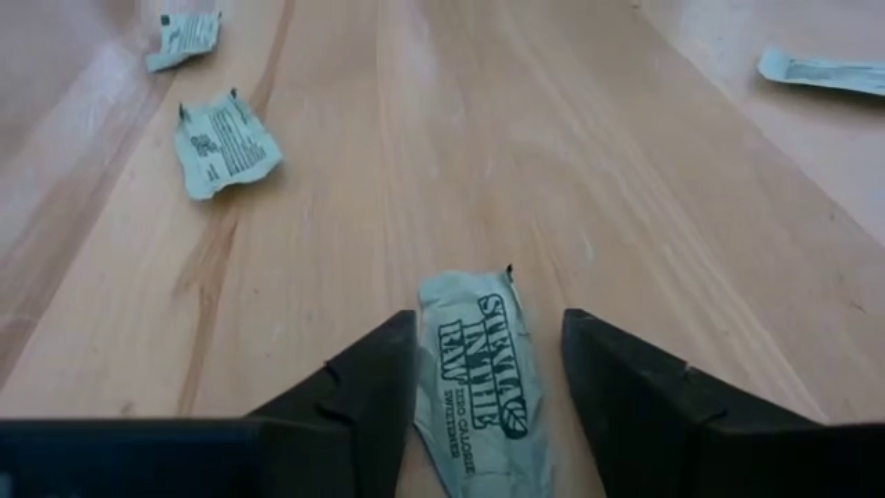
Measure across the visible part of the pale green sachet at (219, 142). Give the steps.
Real size: about 3.3 cm
Edges: (180, 157), (262, 127)
Apparent size = sqrt((262 - 180)^2 + (157 - 127)^2) = 87 px
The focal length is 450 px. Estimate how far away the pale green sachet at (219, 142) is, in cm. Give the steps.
Distance = focal length * real size / apparent size = 450 * 3.3 / 87 = 17.1 cm
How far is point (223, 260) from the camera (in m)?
0.141
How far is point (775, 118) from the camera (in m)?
0.157
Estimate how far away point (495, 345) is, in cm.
11.1
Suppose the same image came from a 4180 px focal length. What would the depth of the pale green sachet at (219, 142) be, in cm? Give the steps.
Distance = focal length * real size / apparent size = 4180 * 3.3 / 87 = 158.6 cm
